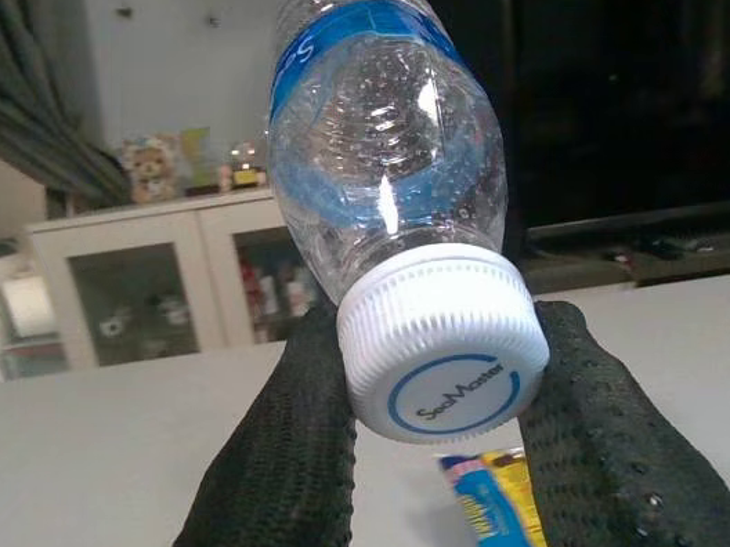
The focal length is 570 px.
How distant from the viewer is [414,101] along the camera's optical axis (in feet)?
0.34

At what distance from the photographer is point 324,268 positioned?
0.10m

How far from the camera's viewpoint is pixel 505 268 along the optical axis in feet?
0.26

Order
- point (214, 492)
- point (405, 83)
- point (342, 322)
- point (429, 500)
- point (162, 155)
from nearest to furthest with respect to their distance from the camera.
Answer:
point (214, 492) < point (342, 322) < point (405, 83) < point (429, 500) < point (162, 155)

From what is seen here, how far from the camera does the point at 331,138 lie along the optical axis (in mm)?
105

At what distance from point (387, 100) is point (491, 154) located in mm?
23

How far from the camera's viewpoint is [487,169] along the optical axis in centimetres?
10.6

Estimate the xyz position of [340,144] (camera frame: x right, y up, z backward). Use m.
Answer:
(-0.004, 0.024, -0.104)

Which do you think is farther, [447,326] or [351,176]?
[351,176]

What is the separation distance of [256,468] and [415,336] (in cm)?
2.4

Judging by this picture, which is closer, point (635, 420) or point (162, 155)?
point (635, 420)

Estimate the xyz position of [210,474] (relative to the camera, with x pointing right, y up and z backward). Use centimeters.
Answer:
(-1.8, -2.3, -6.4)

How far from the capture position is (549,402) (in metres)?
0.07

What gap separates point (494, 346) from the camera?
0.230 ft

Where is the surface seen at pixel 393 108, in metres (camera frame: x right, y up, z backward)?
(0.005, 0.030, -0.104)

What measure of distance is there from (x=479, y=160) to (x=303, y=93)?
1.47 inches

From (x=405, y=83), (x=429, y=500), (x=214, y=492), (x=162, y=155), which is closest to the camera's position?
(x=214, y=492)

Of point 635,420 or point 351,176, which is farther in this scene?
point 351,176

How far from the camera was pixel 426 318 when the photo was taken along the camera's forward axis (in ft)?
0.23

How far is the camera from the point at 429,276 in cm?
7.3

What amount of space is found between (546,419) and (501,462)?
0.30 m

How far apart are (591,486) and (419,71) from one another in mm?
80

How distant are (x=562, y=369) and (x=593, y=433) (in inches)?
0.44
